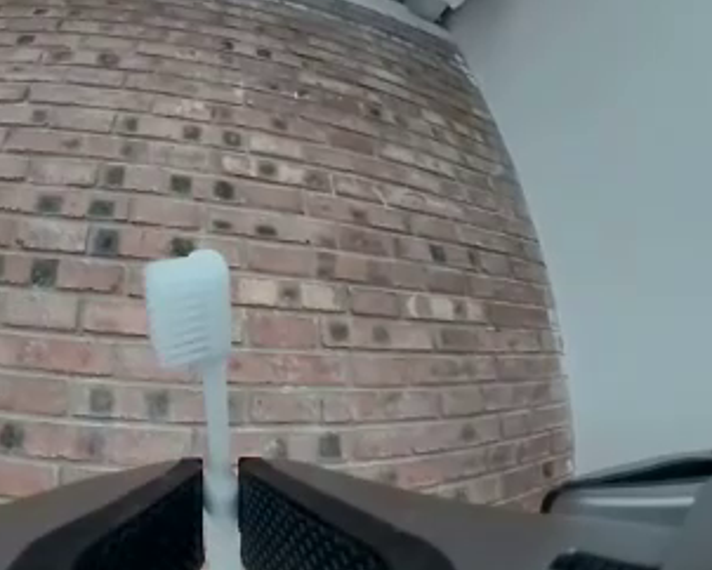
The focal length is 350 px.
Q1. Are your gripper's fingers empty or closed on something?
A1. Closed on something

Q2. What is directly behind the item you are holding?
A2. A brick wall

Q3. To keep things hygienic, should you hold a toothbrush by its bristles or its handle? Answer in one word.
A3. Handle

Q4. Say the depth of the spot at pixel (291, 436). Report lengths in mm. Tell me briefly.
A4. Estimated at 491mm.

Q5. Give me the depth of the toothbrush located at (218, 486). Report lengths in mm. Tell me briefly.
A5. Estimated at 98mm.

